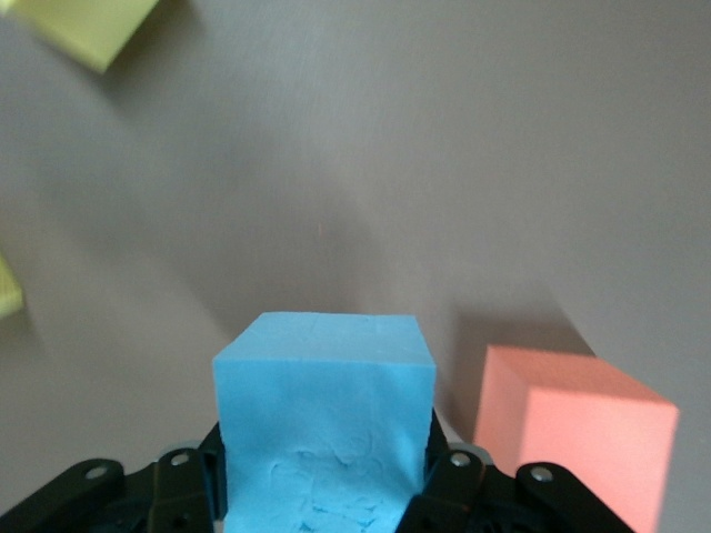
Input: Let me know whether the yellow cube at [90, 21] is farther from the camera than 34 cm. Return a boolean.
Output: False
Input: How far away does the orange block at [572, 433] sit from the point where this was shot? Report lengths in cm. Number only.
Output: 17.3
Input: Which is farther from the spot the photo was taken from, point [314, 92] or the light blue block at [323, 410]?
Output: point [314, 92]
